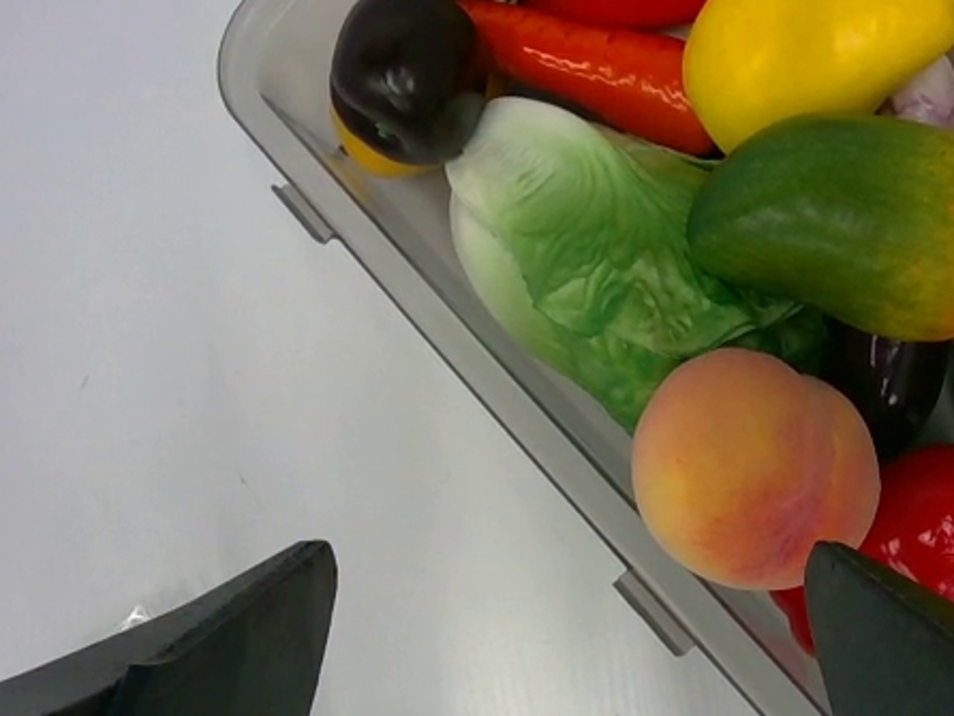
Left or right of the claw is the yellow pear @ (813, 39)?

With the gripper as reference, the yellow pear @ (813, 39) sits to the right.

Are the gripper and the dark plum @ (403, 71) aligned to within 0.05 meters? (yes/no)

No.

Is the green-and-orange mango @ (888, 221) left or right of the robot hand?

Compared with the jaws, the green-and-orange mango @ (888, 221) is off to the right.

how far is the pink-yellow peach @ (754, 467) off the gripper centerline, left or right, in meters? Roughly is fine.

The left-right offset of the pink-yellow peach @ (754, 467) with respect to the end effector is 0.05 meters right.

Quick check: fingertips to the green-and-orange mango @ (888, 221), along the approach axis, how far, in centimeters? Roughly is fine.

The gripper's remaining advance to be level with the green-and-orange mango @ (888, 221) is 13 centimeters.

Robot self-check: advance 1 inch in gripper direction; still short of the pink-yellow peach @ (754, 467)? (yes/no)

Yes.

